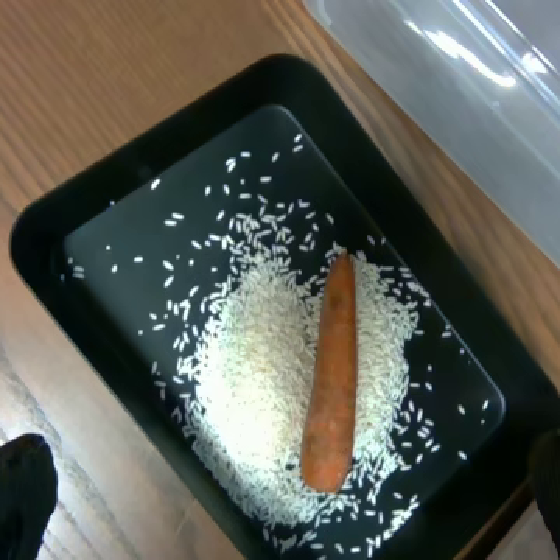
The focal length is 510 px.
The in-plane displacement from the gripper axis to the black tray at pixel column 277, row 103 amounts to 0.8 cm to the left and 3.4 cm up.
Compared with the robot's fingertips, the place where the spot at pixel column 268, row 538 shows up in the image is lower.
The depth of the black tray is 30.5 cm.
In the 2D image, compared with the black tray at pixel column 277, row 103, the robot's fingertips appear lower.
